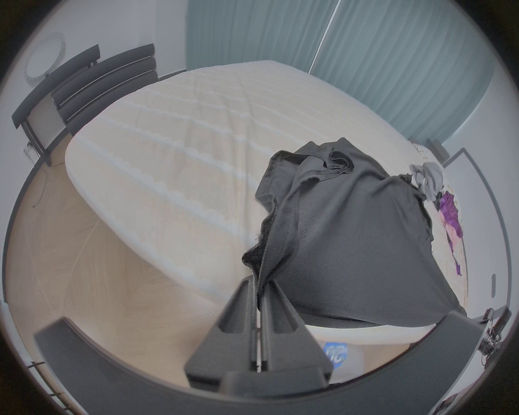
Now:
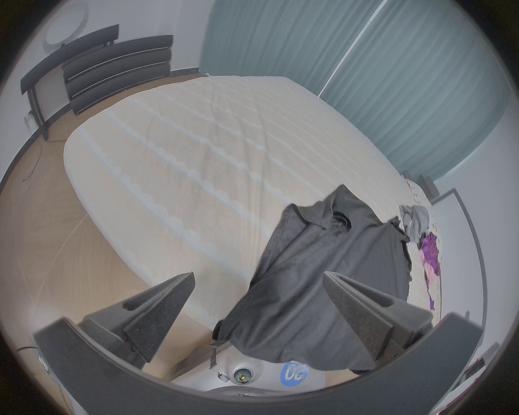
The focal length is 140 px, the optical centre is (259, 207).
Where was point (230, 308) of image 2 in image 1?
[218, 268]
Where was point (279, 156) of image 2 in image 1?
[265, 120]
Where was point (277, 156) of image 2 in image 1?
[263, 120]
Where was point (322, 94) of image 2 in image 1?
[311, 71]
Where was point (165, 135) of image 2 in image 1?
[152, 120]
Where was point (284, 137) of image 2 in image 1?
[270, 105]
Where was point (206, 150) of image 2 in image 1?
[190, 124]
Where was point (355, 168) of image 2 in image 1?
[353, 129]
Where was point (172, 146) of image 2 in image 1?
[158, 126]
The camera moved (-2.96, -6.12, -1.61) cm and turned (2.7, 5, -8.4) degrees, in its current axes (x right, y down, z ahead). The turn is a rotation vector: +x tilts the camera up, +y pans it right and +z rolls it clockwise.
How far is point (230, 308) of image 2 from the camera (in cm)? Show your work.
In image 1: (218, 268)
Lens distortion: too large to triangulate
Depth ≈ 14.9 cm
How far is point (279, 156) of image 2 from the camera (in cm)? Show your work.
In image 1: (265, 120)
Lens distortion: too large to triangulate
Depth ≈ 30.6 cm
